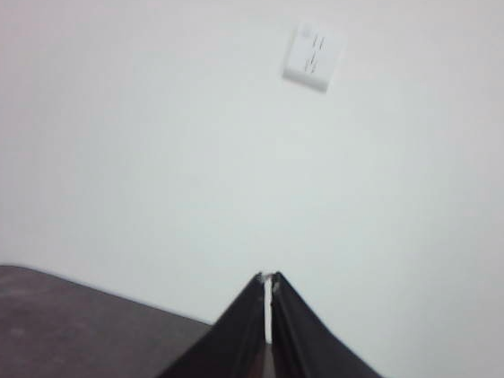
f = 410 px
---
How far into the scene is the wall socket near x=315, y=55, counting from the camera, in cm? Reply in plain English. 71.2 centimeters or so.
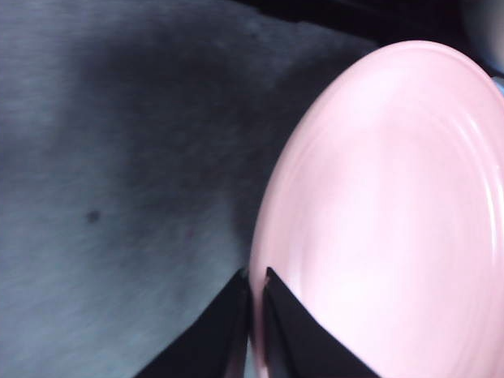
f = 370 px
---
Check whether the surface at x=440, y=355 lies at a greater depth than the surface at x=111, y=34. Yes
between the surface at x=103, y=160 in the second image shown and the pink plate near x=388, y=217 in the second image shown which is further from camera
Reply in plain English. The pink plate near x=388, y=217 in the second image shown is farther.
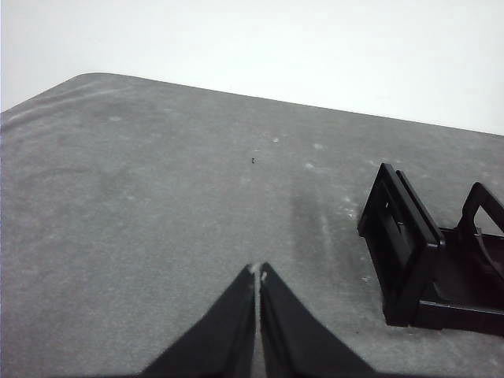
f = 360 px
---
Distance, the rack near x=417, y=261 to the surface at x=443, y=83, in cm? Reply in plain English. Best guess: 55.4 centimeters.
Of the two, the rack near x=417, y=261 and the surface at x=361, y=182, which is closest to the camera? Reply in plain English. The rack near x=417, y=261 is nearer.
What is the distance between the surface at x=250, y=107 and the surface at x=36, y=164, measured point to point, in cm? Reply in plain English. Straight line: 37.6 centimeters.
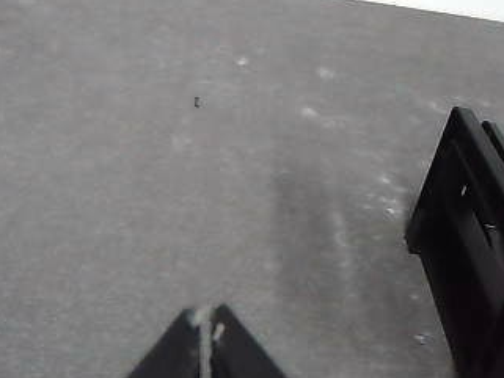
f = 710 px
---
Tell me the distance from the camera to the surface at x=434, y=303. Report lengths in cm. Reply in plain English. Its depth is about 34.0 centimeters.
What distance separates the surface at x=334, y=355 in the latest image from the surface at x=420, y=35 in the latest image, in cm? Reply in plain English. roughly 43.4 centimeters
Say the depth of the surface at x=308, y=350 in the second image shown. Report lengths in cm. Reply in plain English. 7.5 centimeters.
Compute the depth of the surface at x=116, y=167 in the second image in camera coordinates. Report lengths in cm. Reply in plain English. The surface at x=116, y=167 in the second image sits about 17.1 centimeters away.
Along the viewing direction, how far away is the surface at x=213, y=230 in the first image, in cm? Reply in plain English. Looks like 74.8 centimeters.
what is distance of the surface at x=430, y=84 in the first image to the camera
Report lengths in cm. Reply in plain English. The camera is 72.3 centimeters from the surface at x=430, y=84 in the first image.
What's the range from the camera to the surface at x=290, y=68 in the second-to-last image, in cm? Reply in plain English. Around 68.3 centimeters.
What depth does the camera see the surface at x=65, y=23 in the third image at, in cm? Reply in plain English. Roughly 67.5 centimeters.
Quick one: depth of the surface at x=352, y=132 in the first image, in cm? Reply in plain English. Around 73.3 centimeters.
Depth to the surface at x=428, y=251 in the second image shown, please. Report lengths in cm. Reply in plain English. Its depth is about 21.3 centimeters.
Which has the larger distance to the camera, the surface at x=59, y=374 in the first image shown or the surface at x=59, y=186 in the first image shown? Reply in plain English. The surface at x=59, y=186 in the first image shown is the farther one.
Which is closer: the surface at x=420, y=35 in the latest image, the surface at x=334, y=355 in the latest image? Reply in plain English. The surface at x=334, y=355 in the latest image is nearer the lens.
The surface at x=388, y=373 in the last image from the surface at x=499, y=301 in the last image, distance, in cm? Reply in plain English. About 5.4 centimeters apart.
